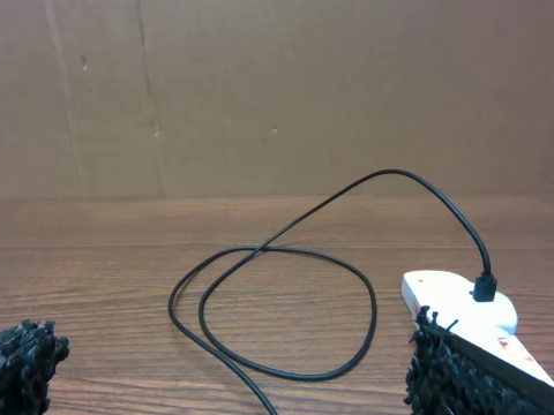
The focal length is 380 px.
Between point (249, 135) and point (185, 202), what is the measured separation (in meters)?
0.15

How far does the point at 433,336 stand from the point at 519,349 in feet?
0.89

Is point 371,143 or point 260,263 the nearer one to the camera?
point 260,263

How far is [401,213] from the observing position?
0.58 meters

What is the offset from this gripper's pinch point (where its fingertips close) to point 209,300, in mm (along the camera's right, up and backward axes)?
(-62, -64, -299)

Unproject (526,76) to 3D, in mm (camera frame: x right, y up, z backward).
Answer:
(357, 189, -575)

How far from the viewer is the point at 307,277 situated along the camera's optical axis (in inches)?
17.01

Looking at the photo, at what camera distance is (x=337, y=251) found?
1.579ft

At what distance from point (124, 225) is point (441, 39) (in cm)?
53.2

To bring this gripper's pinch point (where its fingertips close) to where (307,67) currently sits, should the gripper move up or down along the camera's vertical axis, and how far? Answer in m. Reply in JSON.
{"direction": "up", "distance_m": 0.243}

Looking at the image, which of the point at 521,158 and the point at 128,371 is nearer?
the point at 128,371

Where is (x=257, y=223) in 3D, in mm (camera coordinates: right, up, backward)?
(-29, -23, -554)

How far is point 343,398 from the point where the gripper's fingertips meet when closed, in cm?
23.6

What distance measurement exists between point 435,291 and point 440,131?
0.35m

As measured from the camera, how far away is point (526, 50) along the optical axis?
559 mm

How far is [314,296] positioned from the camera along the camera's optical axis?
40.0 centimetres

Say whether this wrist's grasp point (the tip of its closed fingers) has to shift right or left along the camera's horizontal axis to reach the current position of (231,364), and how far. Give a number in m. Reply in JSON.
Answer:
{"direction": "left", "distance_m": 0.027}

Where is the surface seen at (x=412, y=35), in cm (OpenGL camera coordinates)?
(18.9, 24.4, -54.7)

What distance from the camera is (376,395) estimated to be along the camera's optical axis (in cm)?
29.5

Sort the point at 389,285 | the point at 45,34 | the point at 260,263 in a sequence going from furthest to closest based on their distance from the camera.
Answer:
the point at 45,34
the point at 260,263
the point at 389,285

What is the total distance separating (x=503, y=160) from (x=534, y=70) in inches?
5.30

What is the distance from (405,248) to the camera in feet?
1.61

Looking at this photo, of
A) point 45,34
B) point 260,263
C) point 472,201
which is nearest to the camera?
point 260,263

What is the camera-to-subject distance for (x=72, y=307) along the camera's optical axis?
37.8 centimetres

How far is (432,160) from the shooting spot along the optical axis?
0.63m

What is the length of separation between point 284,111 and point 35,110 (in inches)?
16.07
